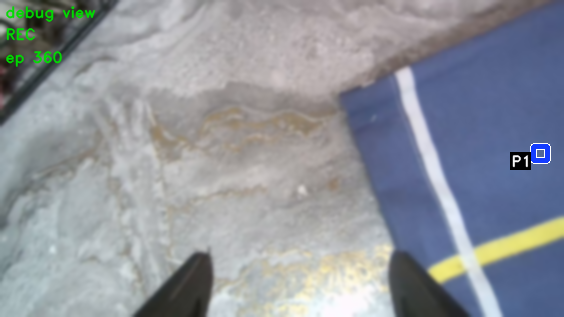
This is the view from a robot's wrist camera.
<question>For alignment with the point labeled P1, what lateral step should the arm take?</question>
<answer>Right 12.7 cm</answer>
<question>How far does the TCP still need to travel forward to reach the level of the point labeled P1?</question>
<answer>Roughly 5.4 cm</answer>
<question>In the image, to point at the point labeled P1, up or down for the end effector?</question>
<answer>Up</answer>
